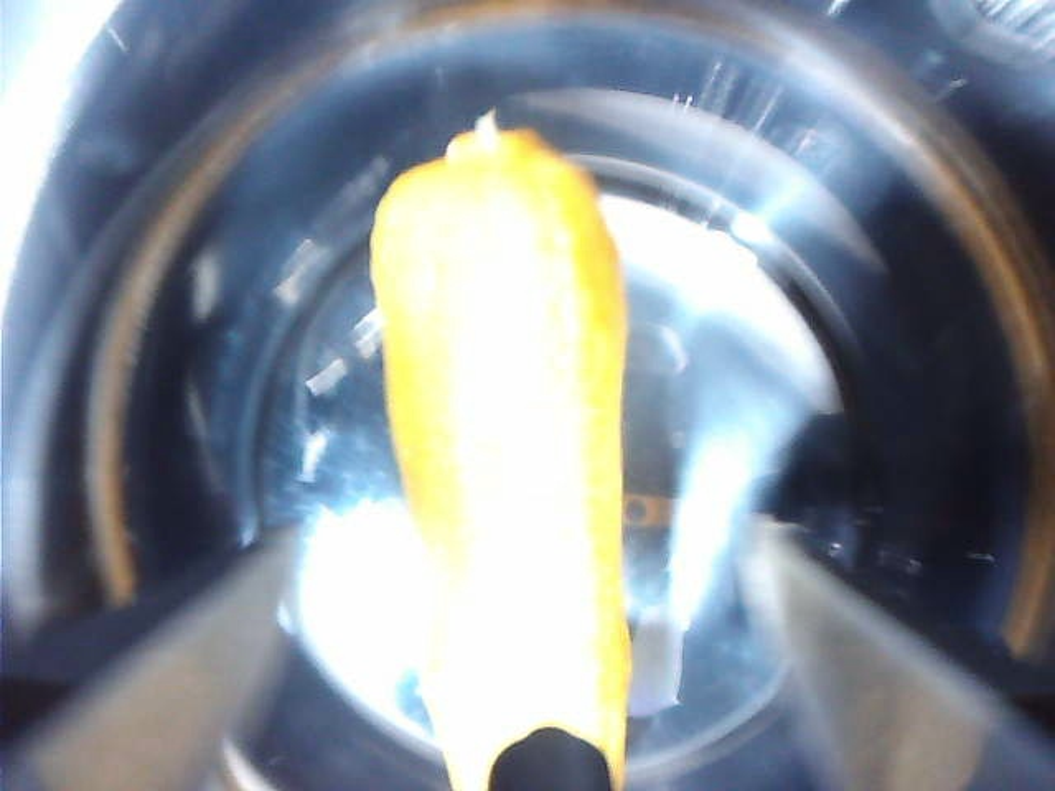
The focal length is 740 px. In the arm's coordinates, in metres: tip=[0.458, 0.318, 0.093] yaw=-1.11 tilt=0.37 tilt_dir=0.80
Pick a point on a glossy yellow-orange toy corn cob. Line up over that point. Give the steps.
Glossy yellow-orange toy corn cob: at (503, 445)
Where the gripper would land: (539, 536)
Error right in the picture ≈ -0.001 m
Error up in the picture ≈ 0.020 m
Picture right, in the arm's axes = (cos(yaw), sin(yaw)) = (cos(-1.11), sin(-1.11)) = (0.445, -0.896)
Picture up, in the arm's axes = (-sin(yaw), cos(yaw)) = (0.896, 0.445)
Move = error right × picture right + error up × picture up = -0.001 × (0.445, -0.896) + 0.020 × (0.896, 0.445) = (0.017, 0.010) m
New position = tip + move = (0.458, 0.318) + (0.017, 0.010) = (0.475, 0.328) m
Length of the move = √(0.017² + 0.010²) = 0.01972 m
Lined up to begin with (within 0.02 m)? 0.01972 < 0.02, so yes
